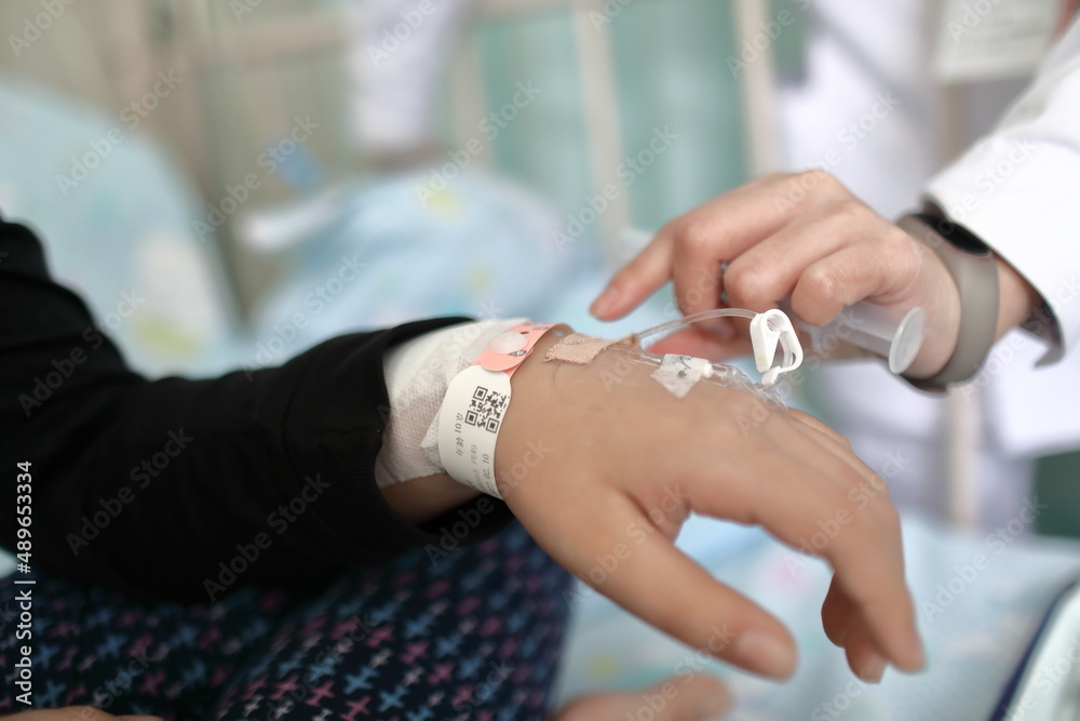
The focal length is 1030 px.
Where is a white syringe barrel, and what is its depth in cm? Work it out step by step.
Position in the image: (876, 332)
Endpoints: (804, 324), (922, 337)
Size in pixels = sqrt((922 - 804)^2 + (337 - 324)^2) = 119 px
True size ≈ 4.5 cm
Distance = focal length * true size / size in pixels = 1030 * 4.5 / 119 = 38.9 cm
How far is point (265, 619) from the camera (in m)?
0.413
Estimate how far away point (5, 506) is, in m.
0.400
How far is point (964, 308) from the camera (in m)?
0.401
